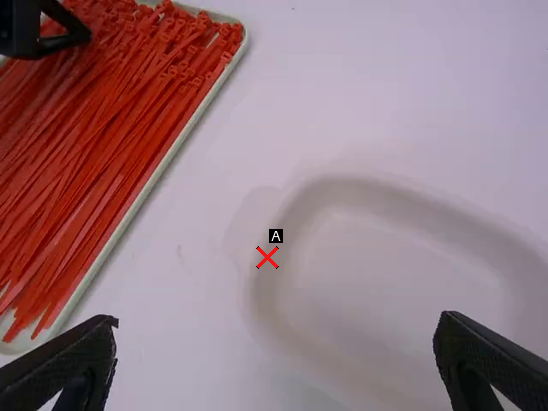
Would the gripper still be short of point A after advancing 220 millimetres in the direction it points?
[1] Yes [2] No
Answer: [2] No
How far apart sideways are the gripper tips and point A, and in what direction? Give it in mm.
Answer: 7 millimetres to the left
